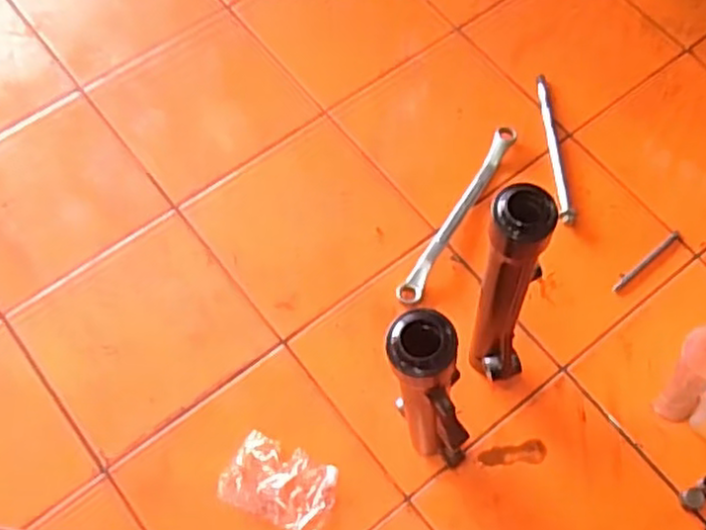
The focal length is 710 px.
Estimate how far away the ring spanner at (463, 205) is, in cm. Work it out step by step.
Edges: (512, 129), (402, 305)
Physical size ≈ 22.4 cm
Apparent size = sqrt((512 - 402)^2 + (305 - 129)^2) = 208 px
Depth = focal length * physical size / apparent size = 710 * 22.4 / 208 = 76.5 cm
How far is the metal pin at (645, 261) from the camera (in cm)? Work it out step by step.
Edges: (612, 292), (679, 232)
Physical size ≈ 9.5 cm
Apparent size = sqrt((679 - 612)^2 + (292 - 232)^2) = 90 px
Depth = focal length * physical size / apparent size = 710 * 9.5 / 90 = 74.9 cm
